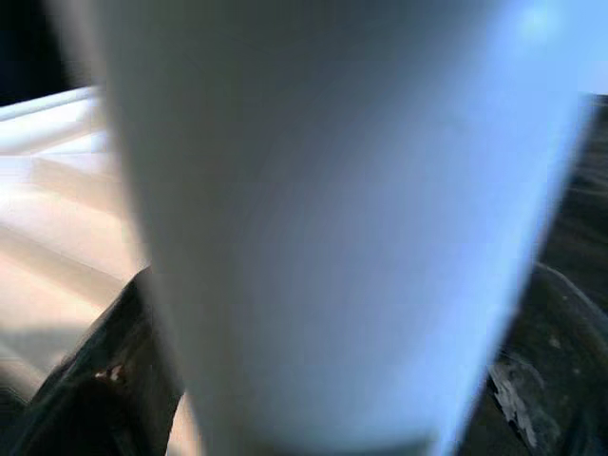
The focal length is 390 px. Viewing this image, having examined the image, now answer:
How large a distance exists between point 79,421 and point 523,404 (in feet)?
0.242

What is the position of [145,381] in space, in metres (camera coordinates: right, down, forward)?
(-0.027, 0.027, 0.066)

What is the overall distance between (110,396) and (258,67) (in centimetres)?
5.4

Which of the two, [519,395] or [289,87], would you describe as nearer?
[289,87]

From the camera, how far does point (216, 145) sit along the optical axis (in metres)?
0.056

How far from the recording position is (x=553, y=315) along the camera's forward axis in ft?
0.210

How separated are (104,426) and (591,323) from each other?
0.256ft

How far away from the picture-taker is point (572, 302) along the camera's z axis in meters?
0.063

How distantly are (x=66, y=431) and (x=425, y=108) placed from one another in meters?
0.067

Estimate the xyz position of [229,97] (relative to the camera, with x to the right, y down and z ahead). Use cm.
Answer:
(-1.0, -1.7, 5.2)

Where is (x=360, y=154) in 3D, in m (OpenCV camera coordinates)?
(0.007, -0.009, 0.050)

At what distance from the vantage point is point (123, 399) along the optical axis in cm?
6.1

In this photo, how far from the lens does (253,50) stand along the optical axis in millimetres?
49

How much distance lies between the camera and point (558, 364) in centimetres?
6.2

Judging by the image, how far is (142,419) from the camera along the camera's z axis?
64 mm

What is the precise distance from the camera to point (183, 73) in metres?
0.054

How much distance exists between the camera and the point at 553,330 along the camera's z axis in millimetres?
64

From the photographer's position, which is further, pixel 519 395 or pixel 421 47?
pixel 519 395
